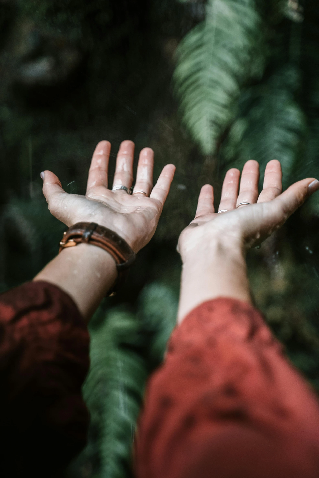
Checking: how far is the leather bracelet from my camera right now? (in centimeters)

27.2 cm

